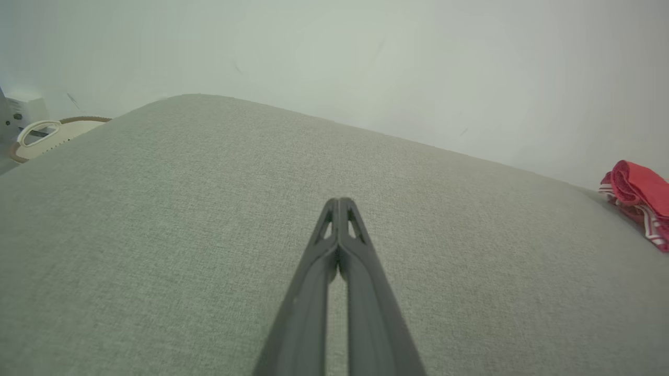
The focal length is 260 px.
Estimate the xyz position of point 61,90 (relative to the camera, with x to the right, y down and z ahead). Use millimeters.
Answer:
(-695, -236, 613)

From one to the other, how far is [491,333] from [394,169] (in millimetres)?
194

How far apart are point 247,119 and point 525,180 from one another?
1.494 ft

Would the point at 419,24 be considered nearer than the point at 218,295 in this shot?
No

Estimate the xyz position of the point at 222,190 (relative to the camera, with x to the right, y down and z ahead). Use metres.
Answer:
(-0.099, 0.008, 0.230)

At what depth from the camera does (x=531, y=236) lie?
0.881ft

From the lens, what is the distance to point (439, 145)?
0.633m

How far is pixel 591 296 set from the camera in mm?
220

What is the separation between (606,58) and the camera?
0.505 metres

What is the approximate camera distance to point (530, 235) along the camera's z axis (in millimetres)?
270

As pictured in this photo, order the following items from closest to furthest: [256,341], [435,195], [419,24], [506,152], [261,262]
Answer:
[256,341] < [261,262] < [435,195] < [419,24] < [506,152]

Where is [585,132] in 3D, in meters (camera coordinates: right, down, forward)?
(0.617, -0.120, 0.588)

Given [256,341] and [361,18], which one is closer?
[256,341]

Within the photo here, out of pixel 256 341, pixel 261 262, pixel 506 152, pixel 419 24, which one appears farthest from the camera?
pixel 506 152

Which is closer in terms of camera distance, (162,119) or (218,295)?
(218,295)

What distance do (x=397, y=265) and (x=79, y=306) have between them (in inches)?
8.26

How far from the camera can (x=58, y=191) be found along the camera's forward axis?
0.200 meters

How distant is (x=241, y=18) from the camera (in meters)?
0.519

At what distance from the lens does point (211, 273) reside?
17.1 centimetres

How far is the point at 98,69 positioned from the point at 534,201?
36.51 inches

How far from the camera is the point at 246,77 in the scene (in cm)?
57.8

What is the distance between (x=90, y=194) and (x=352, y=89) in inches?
19.67

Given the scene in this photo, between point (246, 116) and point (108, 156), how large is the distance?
176 mm
